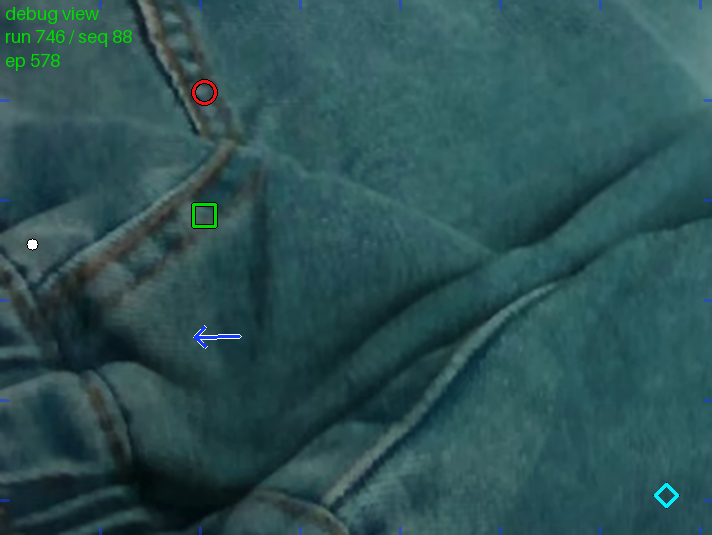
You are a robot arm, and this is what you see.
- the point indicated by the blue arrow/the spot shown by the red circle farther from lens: the spot shown by the red circle
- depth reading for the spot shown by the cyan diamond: 25 cm
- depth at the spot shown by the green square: 23 cm
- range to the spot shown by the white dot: 22 cm
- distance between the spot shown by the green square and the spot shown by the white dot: 3 cm
